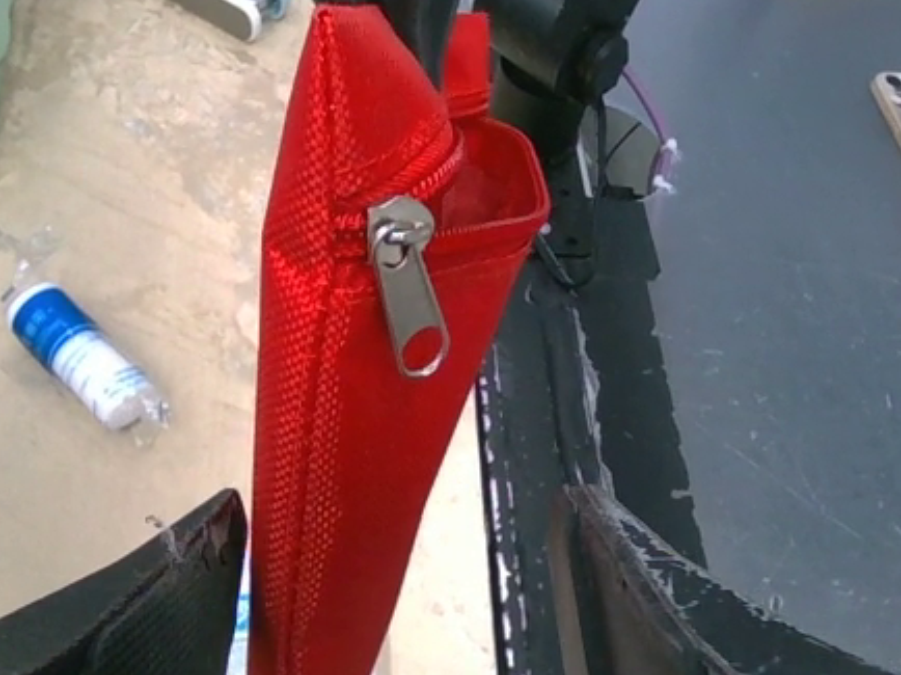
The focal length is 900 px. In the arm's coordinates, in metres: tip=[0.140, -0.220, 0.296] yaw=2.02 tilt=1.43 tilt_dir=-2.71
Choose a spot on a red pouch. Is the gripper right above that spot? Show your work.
Red pouch: pixel (395, 152)
Going straight down, the gripper lands at: (415, 510)
Error right in the picture ≈ -0.011 m
Error up in the picture ≈ 0.022 m
Picture right, in the arm's axes = (cos(yaw), sin(yaw)) = (cos(2.02), sin(2.02)) = (-0.434, 0.901)
Picture up, in the arm's axes = (-sin(yaw), cos(yaw)) = (-0.901, -0.434)
Move = error right × picture right + error up × picture up = -0.011 × (-0.434, 0.901) + 0.022 × (-0.901, -0.434) = (-0.015, -0.019) m
Target = tip + move = (0.140, -0.220) + (-0.015, -0.019) = (0.125, -0.239) m
Distance to move = √((-0.015)² + (-0.019)²) = 0.024 m
Lined up (within 0.02 m)? 0.024 ≥ 0.02, so no
